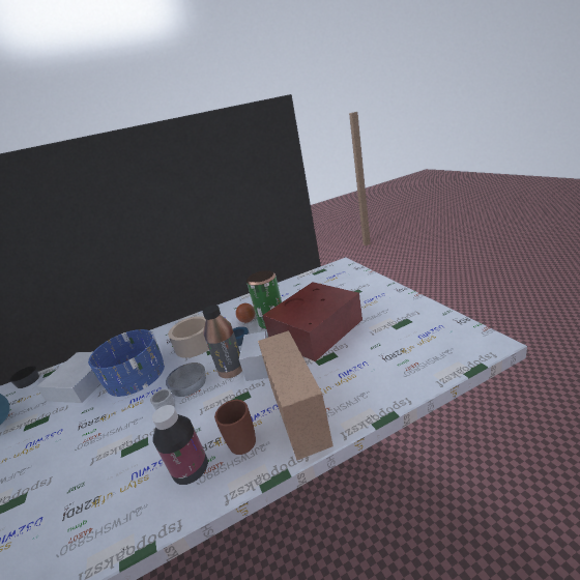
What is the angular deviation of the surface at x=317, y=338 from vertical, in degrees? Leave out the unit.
0

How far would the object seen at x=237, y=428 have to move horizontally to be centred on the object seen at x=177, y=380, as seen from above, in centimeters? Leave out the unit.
20.2

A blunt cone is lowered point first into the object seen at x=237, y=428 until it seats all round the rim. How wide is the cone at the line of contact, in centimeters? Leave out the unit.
4.3

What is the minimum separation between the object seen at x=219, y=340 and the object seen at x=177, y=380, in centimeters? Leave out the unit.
2.0

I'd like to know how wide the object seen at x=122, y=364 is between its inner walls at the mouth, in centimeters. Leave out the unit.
12.2

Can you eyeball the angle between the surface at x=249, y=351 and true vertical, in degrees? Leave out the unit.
89

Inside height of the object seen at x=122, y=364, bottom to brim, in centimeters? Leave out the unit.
6.9

